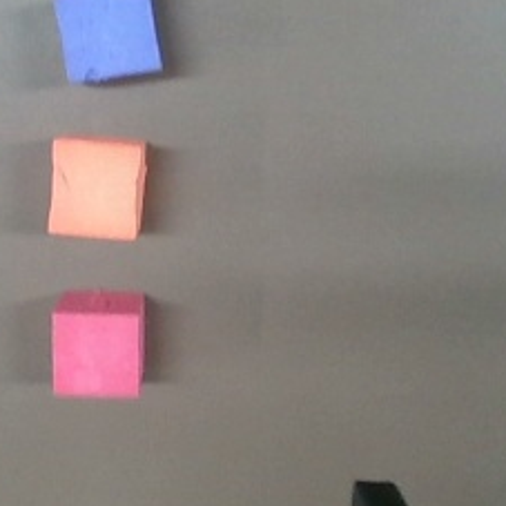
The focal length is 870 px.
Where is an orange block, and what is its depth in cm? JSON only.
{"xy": [96, 172], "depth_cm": 57.8}
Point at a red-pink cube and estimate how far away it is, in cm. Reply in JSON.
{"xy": [96, 326], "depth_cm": 59.0}
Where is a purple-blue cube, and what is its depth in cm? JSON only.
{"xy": [108, 21], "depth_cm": 56.1}
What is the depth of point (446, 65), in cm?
61.1
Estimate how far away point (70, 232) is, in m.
0.59
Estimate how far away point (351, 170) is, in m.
0.62
